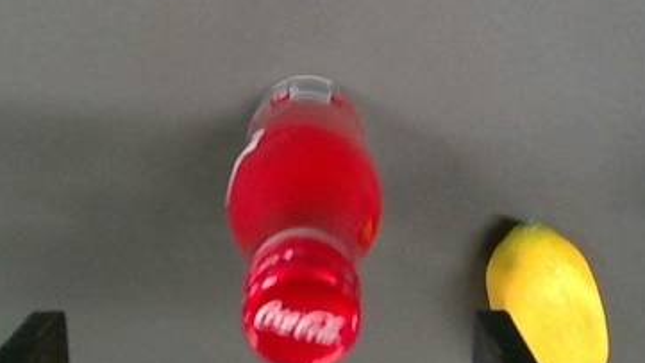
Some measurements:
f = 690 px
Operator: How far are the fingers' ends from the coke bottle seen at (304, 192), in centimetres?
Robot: Something like 5 cm.
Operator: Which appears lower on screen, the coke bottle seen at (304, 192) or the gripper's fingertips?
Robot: In the photo, the gripper's fingertips appear lower than the coke bottle seen at (304, 192).
